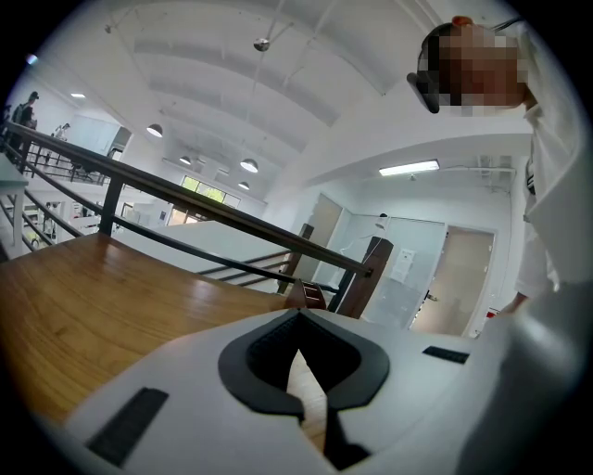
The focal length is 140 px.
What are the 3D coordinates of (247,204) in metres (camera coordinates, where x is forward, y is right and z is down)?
(6.556, -2.431, -1.684)

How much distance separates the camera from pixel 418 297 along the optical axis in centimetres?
199.3

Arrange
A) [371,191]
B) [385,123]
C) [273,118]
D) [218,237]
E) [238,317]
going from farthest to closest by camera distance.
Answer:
1. [371,191]
2. [273,118]
3. [218,237]
4. [385,123]
5. [238,317]

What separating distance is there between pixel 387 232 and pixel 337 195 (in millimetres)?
1651

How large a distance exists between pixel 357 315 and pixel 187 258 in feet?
7.56

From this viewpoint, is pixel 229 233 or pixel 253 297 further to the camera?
pixel 229 233

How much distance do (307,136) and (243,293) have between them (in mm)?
4170

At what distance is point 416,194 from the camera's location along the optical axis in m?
2.47

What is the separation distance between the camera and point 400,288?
2338 mm

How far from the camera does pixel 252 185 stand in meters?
7.09

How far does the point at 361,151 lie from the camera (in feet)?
4.99

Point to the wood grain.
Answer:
(94, 298)

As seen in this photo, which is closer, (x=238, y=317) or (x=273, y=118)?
(x=238, y=317)

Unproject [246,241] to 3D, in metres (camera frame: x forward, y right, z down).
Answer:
(2.089, -0.794, 0.045)

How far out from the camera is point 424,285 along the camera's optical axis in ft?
6.44

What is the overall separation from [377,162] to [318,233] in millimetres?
2572

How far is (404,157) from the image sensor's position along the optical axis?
1.09m

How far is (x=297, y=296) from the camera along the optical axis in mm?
534
